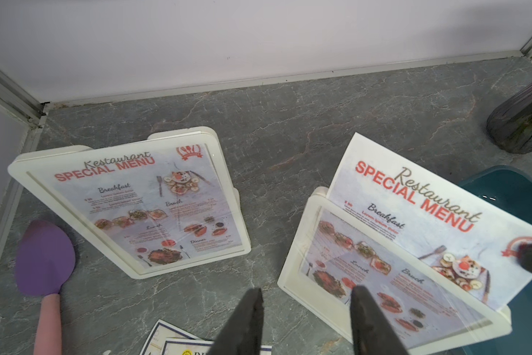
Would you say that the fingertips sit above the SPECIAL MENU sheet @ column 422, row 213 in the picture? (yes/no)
no
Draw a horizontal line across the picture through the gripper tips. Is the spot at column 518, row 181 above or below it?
above
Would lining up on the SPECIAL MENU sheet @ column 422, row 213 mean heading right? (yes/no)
yes
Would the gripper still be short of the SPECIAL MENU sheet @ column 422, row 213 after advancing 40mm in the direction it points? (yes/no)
yes
